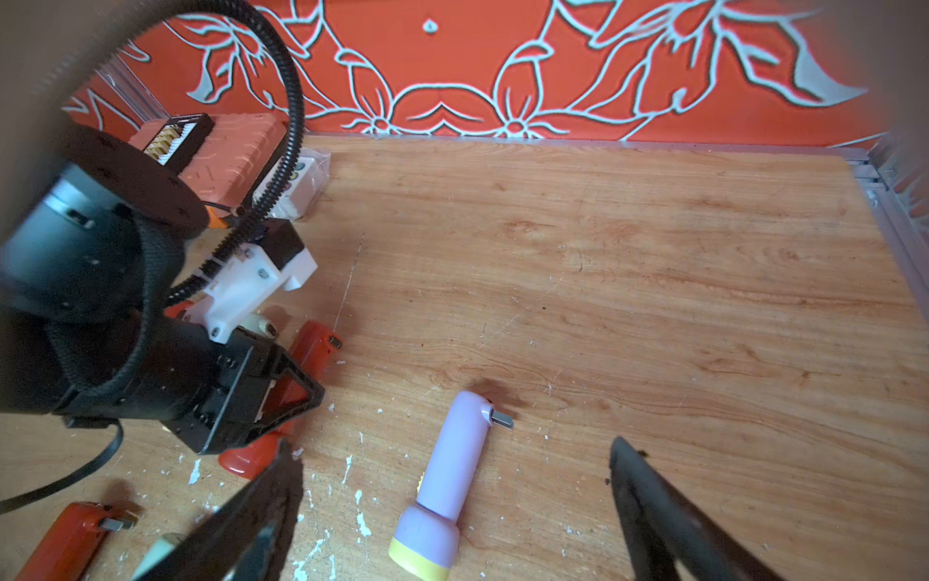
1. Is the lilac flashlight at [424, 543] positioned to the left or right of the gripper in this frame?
left
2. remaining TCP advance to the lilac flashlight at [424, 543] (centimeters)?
6.3 centimetres
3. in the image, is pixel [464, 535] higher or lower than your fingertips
lower
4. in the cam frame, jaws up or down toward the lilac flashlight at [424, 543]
down
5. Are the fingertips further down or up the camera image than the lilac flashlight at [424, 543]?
up
